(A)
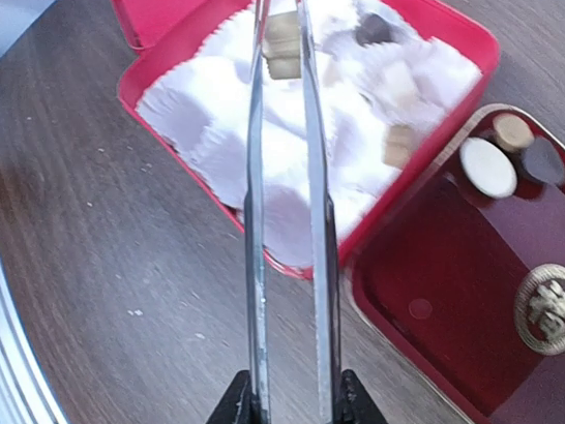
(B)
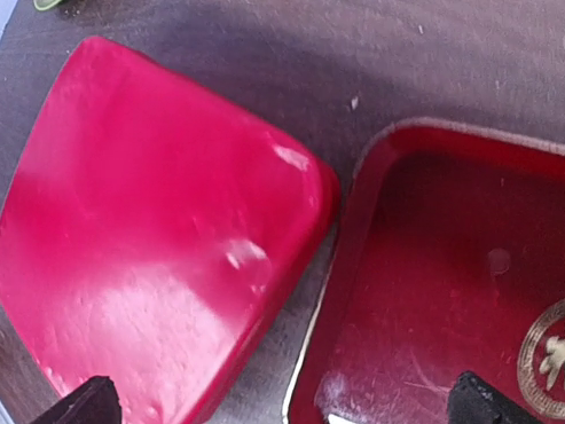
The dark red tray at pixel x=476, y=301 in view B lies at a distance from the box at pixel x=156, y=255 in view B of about 137 millimeters.
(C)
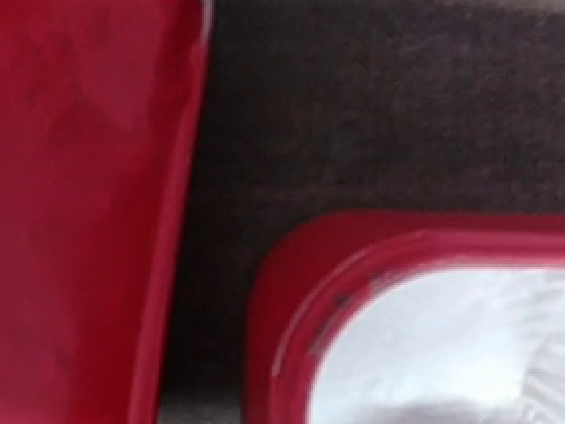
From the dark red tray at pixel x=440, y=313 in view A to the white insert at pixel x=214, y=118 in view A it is 190 millimeters.
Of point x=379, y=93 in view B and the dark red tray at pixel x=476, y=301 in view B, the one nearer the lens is the dark red tray at pixel x=476, y=301 in view B.
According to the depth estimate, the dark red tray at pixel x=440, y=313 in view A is 186 millimeters from the camera.
